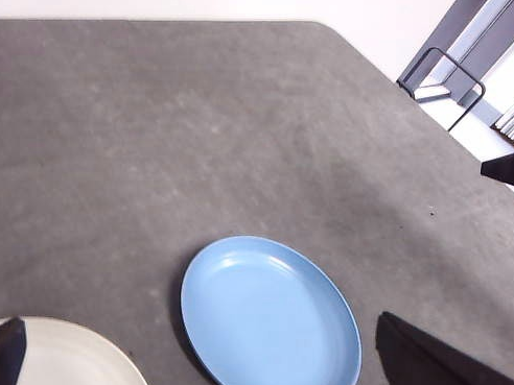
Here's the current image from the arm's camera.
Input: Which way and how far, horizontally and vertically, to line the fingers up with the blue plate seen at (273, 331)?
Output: 7.1 cm right, 21.4 cm down
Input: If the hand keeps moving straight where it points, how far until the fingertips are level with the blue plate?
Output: 31.2 cm
